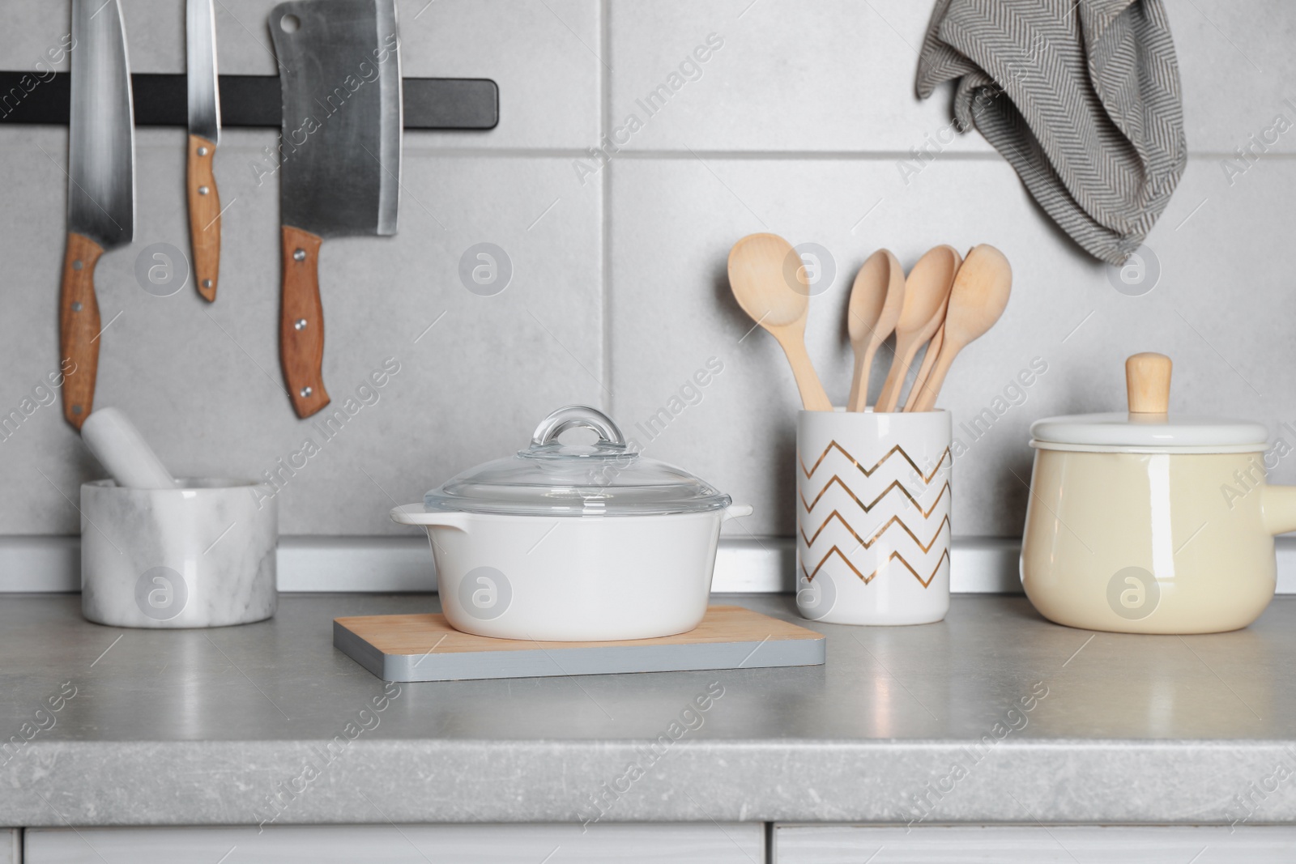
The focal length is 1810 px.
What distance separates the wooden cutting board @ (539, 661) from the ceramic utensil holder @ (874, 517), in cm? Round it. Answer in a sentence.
The actual distance between the wooden cutting board @ (539, 661) and the ceramic utensil holder @ (874, 517) is close to 32 cm.

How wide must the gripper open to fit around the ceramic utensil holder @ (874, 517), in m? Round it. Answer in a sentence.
The real width of the ceramic utensil holder @ (874, 517) is roughly 0.12 m.

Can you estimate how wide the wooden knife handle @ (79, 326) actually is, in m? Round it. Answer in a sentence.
A grasp on the wooden knife handle @ (79, 326) requires a jaw opening of about 0.03 m.

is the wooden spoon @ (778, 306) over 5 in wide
No.

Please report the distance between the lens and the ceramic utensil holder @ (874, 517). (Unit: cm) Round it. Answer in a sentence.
From the lens, the ceramic utensil holder @ (874, 517) is about 138 cm away.

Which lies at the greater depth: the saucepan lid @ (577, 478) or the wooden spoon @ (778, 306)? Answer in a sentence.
Between the saucepan lid @ (577, 478) and the wooden spoon @ (778, 306), the more distant from the lens is the wooden spoon.

